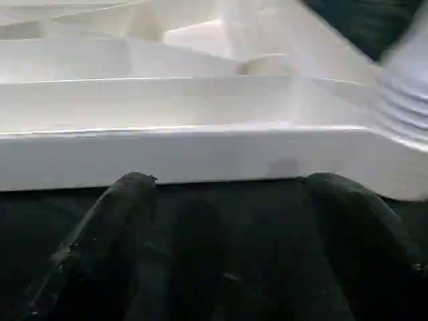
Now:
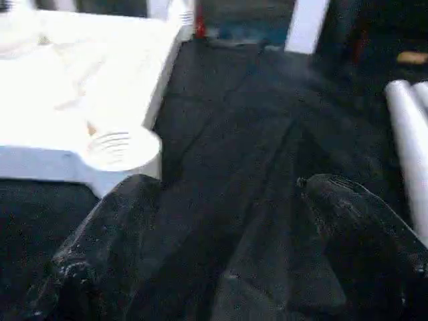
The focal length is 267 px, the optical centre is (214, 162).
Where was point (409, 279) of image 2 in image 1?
on the gripper
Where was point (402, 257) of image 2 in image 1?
on the gripper
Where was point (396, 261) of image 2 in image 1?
on the gripper
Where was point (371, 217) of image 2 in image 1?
on the gripper
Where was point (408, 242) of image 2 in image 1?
on the gripper
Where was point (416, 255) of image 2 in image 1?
on the gripper
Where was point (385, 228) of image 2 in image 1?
on the gripper
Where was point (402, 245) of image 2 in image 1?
on the gripper
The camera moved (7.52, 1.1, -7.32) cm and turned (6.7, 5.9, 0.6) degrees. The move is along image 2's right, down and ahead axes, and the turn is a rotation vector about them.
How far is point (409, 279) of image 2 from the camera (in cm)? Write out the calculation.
Match in image 1: it moves with the camera, so can't triangulate
Depth ≈ 5.8 cm
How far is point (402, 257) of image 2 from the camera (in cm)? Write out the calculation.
Match in image 1: it moves with the camera, so can't triangulate
Depth ≈ 6.0 cm
